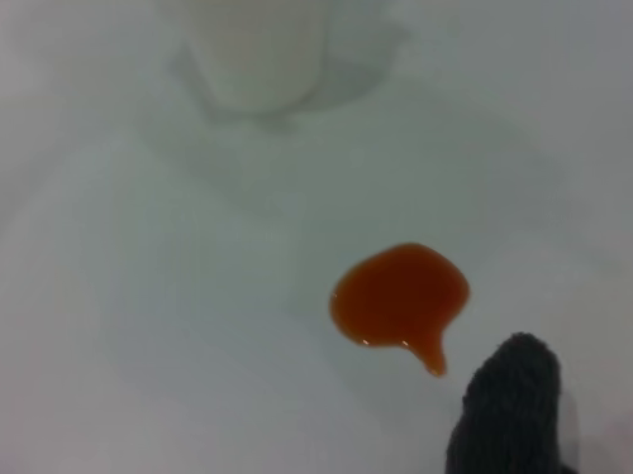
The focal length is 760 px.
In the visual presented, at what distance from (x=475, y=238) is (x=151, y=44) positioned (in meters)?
0.197

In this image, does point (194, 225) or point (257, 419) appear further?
point (194, 225)

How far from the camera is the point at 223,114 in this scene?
1.126ft

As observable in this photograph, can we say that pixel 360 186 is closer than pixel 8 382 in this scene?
No

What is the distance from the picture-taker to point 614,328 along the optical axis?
255 mm

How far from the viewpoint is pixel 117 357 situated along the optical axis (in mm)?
273

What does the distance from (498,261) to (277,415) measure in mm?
95

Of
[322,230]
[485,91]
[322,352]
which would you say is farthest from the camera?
[485,91]

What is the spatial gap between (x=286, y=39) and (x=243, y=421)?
5.96 inches

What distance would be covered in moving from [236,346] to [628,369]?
12.8 cm

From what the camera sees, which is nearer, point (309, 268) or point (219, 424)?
point (219, 424)

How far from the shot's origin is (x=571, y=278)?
0.269m

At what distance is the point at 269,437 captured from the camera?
0.247m

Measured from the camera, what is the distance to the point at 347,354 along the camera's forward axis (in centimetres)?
26.1

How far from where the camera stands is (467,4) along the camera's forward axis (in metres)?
0.369

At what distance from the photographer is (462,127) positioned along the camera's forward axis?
0.320 metres

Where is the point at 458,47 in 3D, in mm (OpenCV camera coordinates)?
(65, -87, 351)

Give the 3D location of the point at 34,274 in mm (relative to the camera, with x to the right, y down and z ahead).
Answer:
(-110, 15, 301)

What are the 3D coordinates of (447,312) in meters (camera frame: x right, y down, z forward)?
(0.045, 0.026, 0.265)

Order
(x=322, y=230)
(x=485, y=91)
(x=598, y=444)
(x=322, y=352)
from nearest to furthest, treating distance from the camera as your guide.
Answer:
(x=598, y=444) < (x=322, y=352) < (x=322, y=230) < (x=485, y=91)

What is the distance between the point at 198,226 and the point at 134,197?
0.113ft

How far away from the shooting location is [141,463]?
24.8cm

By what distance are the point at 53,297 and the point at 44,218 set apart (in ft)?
0.139
